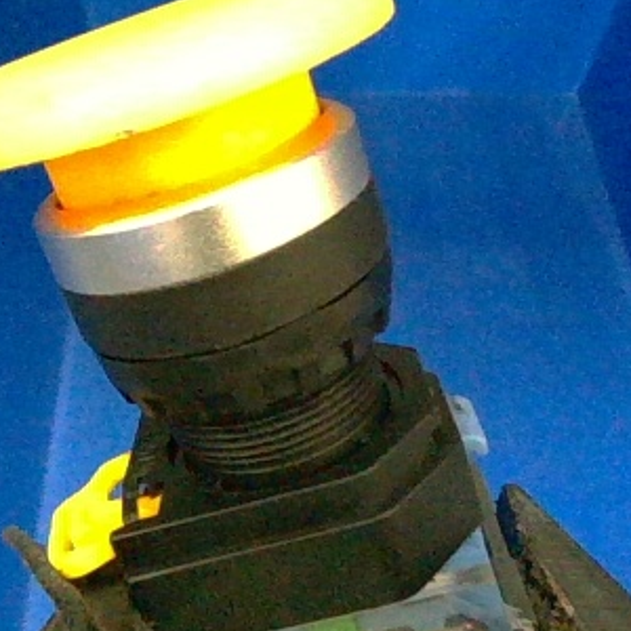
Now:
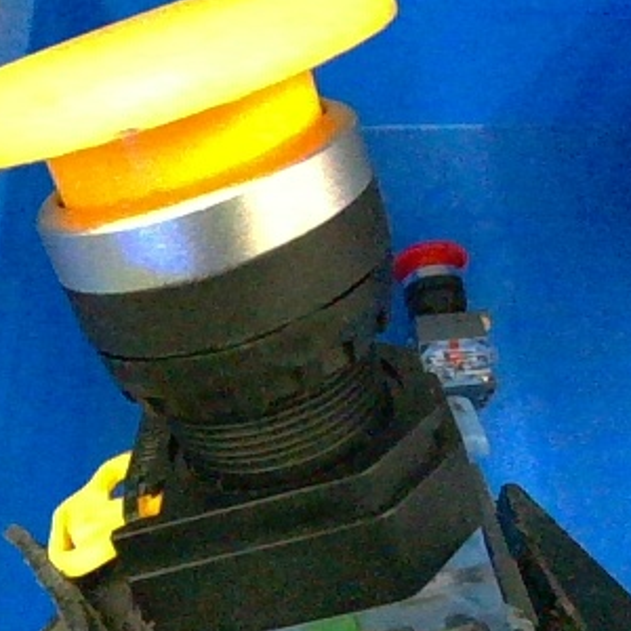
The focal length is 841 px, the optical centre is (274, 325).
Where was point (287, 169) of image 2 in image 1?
moved
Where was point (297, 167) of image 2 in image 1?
moved
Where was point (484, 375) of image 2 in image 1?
hidden
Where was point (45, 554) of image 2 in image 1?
on the gripper
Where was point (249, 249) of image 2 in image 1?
moved
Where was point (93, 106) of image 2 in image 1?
moved
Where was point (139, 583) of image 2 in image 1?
on the gripper
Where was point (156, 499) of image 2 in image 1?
on the gripper
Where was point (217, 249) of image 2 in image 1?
moved
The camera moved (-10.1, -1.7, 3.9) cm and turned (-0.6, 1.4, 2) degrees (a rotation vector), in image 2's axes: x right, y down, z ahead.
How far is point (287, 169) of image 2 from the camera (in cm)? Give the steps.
In image 1: it moved, so can't triangulate
Depth: about 6.7 cm
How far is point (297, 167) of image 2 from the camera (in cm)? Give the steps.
In image 1: it moved, so can't triangulate
Depth: about 6.7 cm
